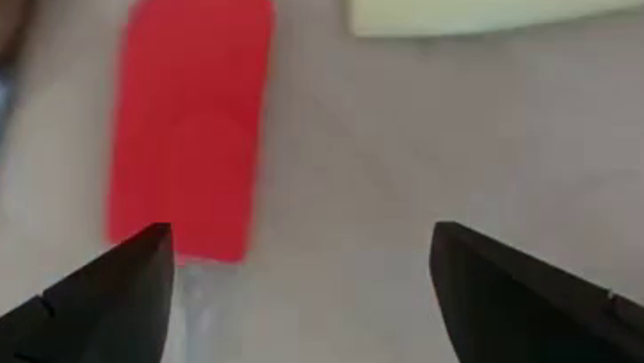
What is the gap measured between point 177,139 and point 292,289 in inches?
1.84

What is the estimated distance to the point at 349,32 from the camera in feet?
0.415

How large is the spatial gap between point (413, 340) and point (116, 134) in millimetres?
87

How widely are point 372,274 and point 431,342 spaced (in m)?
0.024

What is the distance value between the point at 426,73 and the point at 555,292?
63 mm

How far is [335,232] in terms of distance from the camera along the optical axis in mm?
138

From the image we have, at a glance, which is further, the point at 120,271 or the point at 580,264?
the point at 580,264

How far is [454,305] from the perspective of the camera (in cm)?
10.2

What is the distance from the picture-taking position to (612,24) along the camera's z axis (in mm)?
132

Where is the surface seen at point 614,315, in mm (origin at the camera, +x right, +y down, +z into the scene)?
(34, 16, 74)

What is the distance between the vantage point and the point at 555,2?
0.116 metres

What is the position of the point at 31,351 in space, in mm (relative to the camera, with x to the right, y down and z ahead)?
(-30, 18, 58)

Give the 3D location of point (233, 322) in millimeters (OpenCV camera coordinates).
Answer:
(-22, 35, 142)

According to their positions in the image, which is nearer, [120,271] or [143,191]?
[120,271]

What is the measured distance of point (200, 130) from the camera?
121mm

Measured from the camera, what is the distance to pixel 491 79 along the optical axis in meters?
0.132

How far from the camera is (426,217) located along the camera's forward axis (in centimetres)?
14.0

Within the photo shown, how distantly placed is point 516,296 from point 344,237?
0.060 meters

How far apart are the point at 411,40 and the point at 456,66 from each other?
12 mm

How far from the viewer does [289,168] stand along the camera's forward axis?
13.3cm

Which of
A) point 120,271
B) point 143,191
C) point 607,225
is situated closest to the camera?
point 120,271

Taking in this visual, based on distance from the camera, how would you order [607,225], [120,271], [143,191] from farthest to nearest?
[607,225] → [143,191] → [120,271]
